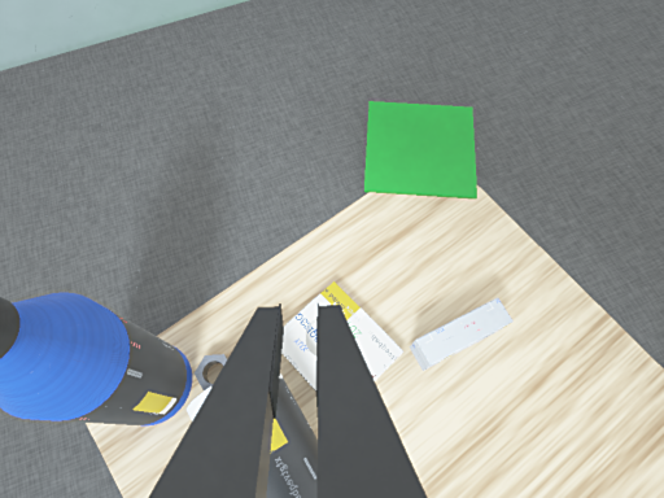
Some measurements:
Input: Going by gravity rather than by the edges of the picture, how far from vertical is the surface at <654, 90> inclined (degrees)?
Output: 90
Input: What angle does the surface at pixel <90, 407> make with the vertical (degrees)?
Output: 0
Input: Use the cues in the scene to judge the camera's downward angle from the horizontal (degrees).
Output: 67
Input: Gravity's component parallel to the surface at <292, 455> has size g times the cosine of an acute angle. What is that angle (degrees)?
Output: 60
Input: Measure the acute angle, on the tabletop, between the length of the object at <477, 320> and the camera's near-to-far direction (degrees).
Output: 64
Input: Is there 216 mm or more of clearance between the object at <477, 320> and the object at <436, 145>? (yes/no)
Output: no
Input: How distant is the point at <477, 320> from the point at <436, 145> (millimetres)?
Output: 179
